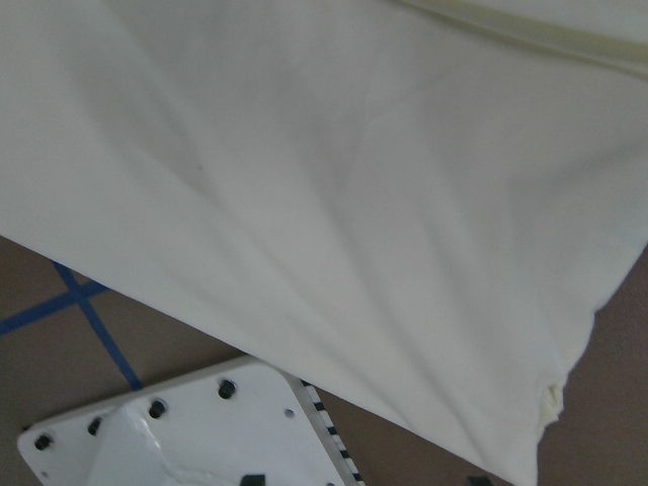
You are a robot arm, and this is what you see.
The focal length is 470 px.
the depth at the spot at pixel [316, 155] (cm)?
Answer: 24.9 cm or so.
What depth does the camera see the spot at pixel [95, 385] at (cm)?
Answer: Roughly 35.0 cm from the viewpoint.
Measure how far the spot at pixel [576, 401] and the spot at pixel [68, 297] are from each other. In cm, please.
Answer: Close to 33.2 cm.
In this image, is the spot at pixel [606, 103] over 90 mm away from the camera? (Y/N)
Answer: Y
